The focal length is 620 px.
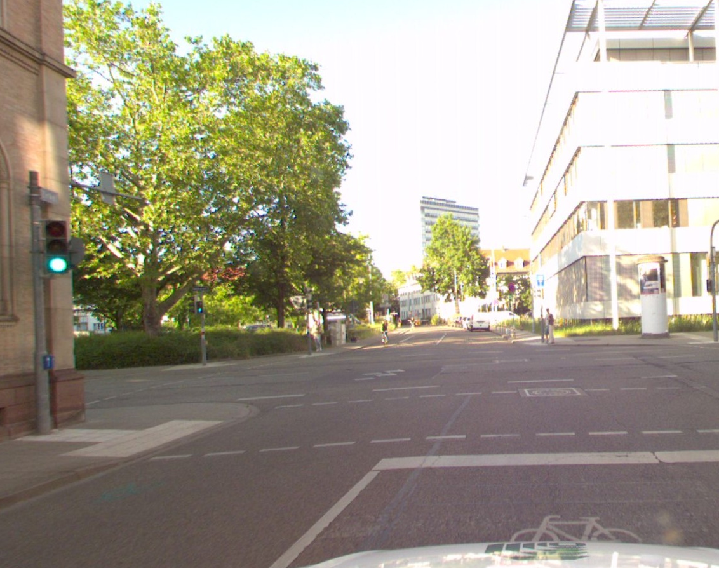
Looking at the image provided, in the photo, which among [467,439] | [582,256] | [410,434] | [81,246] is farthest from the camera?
[582,256]

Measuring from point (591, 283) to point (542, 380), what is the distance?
29.1 meters

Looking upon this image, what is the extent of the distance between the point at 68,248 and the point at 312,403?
4.71 metres

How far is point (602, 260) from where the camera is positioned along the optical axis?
1552 inches

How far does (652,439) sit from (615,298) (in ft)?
102

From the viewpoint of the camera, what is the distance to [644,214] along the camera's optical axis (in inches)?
1537

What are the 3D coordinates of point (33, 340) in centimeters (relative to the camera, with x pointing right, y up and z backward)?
(-479, -90, -1137)

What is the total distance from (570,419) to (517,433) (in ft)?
4.17

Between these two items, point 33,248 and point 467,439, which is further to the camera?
point 33,248

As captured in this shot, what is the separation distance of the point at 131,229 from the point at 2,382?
24289 mm

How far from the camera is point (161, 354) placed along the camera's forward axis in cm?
3131

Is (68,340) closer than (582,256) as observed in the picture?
Yes

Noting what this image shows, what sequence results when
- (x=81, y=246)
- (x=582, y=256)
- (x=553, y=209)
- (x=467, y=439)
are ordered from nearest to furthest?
(x=467, y=439) → (x=81, y=246) → (x=582, y=256) → (x=553, y=209)

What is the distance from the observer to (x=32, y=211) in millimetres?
11265

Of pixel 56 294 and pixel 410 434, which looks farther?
pixel 56 294

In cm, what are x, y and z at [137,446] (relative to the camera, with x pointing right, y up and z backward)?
(-292, -229, -983)

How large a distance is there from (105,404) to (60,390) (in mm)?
4635

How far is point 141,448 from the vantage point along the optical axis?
31.5 ft

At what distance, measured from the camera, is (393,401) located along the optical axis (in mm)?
11625

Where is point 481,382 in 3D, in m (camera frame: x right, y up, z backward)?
(2.79, -2.17, -13.50)

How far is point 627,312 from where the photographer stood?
3877 cm

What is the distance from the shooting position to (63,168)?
12215mm

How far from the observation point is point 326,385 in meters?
15.7
